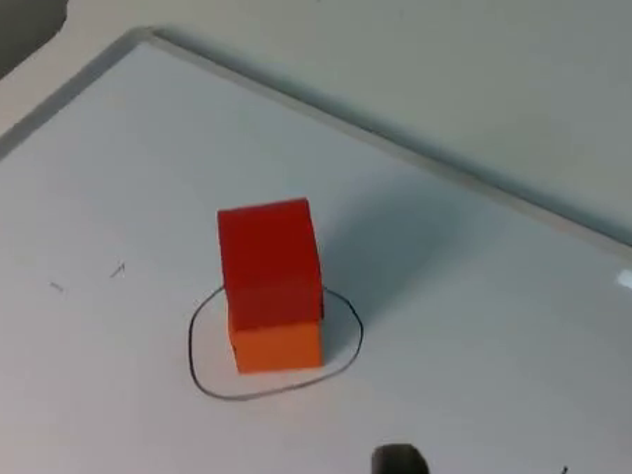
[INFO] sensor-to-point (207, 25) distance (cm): 72
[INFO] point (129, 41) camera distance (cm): 71
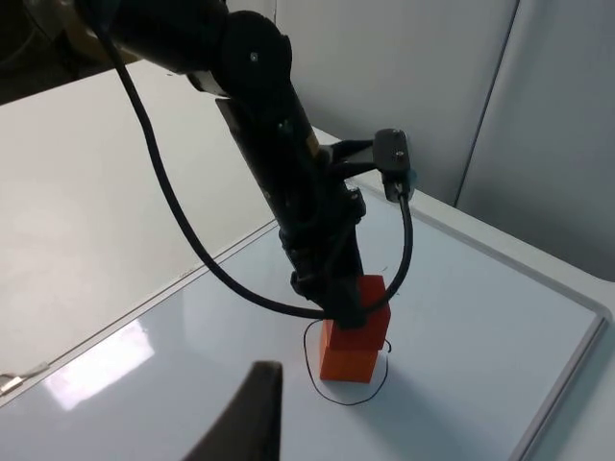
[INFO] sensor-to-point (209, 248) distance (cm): 71
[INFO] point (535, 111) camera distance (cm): 75
